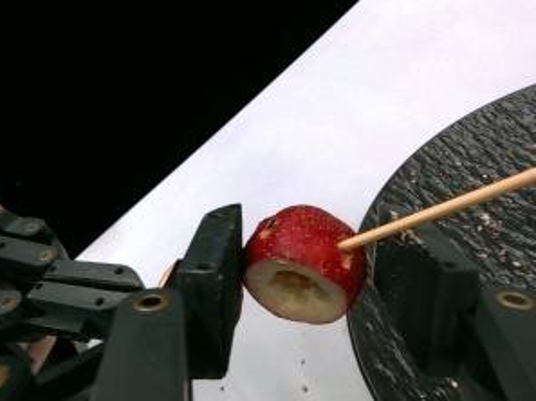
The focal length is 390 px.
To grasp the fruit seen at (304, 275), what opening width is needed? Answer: Somewhere near 2.8 cm.
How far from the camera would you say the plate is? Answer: It's 17.4 cm away.
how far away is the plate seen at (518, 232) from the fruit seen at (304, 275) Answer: Around 13.2 cm, point to point.
